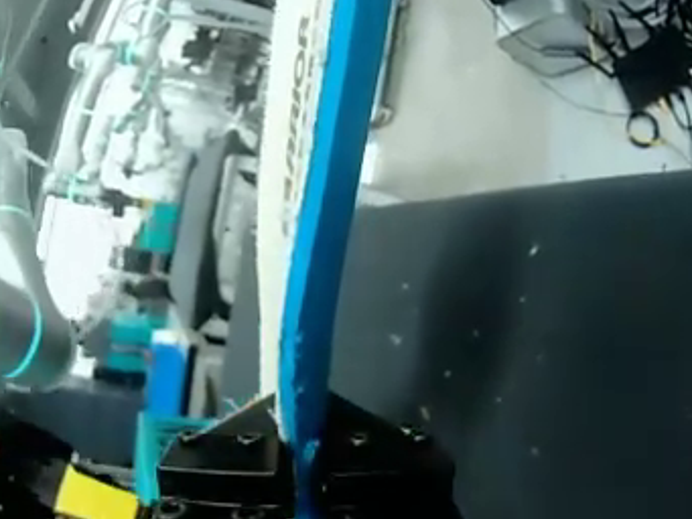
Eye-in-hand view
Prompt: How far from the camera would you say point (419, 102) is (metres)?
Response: 1.650 m.

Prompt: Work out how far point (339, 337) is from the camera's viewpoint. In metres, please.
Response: Approximately 0.418 m.

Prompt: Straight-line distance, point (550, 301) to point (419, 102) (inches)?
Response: Close to 62.6 in.

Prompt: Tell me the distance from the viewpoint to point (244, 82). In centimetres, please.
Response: Around 343.9 cm.

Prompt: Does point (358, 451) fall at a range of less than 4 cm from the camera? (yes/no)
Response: No

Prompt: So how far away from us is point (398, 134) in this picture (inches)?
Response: About 68.8 in from the camera.

